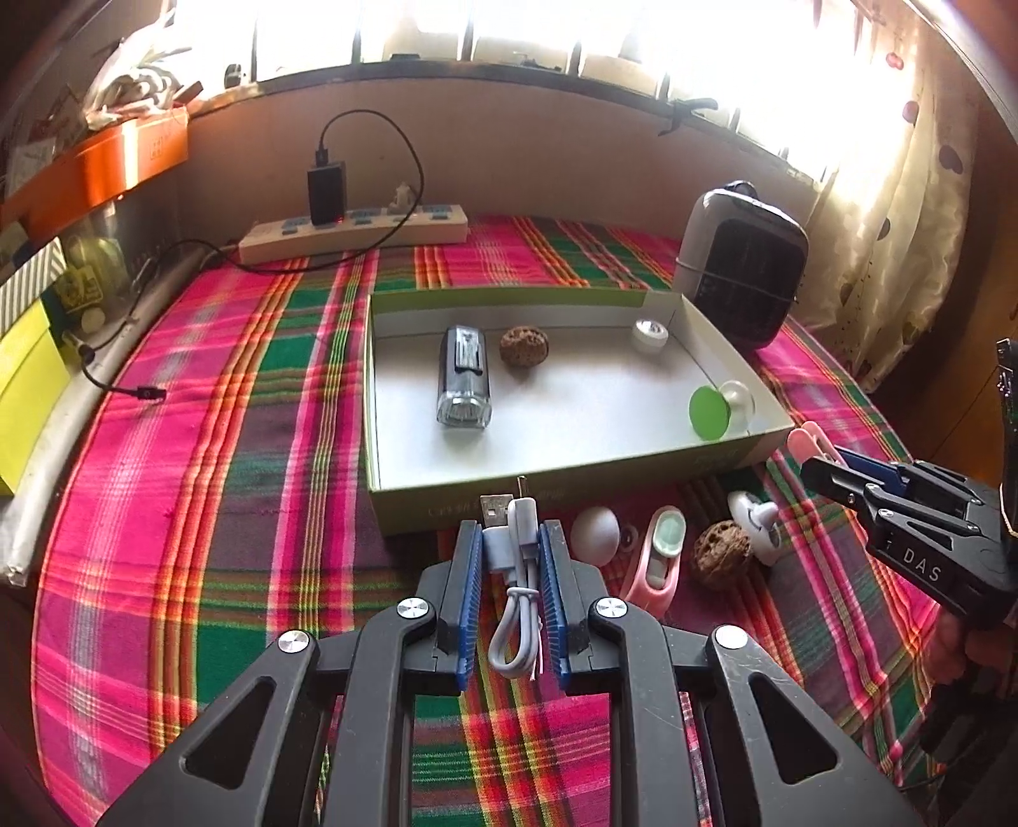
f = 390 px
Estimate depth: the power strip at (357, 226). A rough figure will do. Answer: about 34 cm
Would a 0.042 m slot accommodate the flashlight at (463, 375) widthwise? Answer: yes
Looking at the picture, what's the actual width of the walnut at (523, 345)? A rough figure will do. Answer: about 3 cm
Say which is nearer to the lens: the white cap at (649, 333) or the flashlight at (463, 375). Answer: the flashlight
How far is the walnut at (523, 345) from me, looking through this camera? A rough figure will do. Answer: about 23 cm
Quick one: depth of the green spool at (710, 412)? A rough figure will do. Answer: about 22 cm
